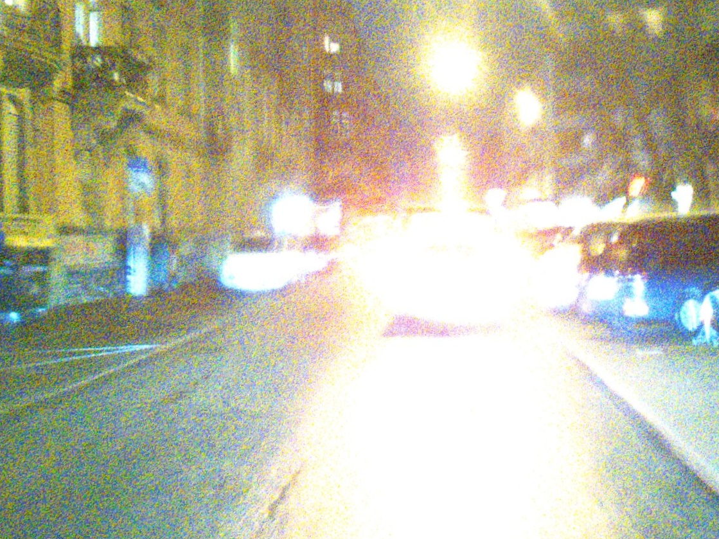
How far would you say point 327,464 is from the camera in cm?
736

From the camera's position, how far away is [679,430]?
805 cm

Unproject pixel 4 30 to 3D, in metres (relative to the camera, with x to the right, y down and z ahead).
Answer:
(-6.30, -4.07, 19.17)

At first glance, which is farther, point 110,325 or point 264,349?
point 110,325

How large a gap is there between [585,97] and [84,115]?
6035 centimetres

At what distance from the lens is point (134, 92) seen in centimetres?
2422

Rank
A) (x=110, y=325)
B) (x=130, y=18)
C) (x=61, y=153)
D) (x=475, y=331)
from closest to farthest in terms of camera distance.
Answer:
1. (x=475, y=331)
2. (x=110, y=325)
3. (x=61, y=153)
4. (x=130, y=18)

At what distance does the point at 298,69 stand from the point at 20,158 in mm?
37255

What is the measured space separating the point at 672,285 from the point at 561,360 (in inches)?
117

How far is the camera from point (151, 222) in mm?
25559

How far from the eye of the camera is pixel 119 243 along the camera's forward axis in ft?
83.2

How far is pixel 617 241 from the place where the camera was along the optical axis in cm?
1477

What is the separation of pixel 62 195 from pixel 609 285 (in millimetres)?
11959

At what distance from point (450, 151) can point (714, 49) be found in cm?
1406

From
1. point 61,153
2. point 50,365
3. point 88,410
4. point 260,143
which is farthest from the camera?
point 260,143

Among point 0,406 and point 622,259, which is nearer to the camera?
point 0,406

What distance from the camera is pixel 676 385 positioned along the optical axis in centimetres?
1034

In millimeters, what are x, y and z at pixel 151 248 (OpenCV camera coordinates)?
(-5038, -489, 25995)

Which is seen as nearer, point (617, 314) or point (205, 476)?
point (205, 476)

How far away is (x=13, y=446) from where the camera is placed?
25.1 feet

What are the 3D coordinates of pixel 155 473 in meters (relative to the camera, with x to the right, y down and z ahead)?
(-1.29, 1.25, 6.86)

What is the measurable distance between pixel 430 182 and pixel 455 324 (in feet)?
116

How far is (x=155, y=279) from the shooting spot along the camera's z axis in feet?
85.6
